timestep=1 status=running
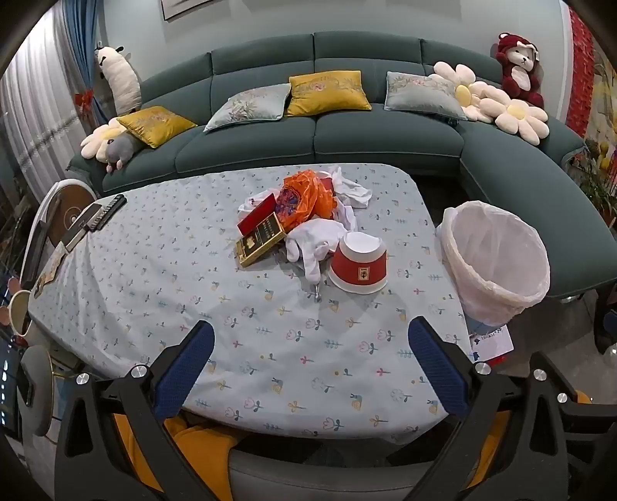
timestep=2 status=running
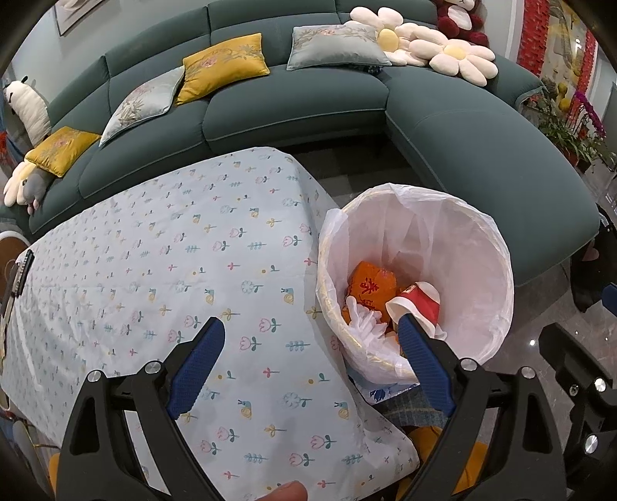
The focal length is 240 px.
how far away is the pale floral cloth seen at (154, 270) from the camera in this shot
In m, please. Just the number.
0.296

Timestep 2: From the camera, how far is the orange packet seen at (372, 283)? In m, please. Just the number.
0.392

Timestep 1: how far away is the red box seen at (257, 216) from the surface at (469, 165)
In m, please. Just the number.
0.913

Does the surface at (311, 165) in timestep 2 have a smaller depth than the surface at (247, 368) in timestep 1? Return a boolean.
false

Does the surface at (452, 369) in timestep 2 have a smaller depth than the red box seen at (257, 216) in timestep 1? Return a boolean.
true

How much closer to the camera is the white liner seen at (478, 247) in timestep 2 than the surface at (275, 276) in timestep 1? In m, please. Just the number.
0.098

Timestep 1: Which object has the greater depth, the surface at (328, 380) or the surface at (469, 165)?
surface at (469, 165)

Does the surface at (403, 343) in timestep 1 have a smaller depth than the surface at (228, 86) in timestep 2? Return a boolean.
true

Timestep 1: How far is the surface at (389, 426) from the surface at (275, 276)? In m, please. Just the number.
0.276

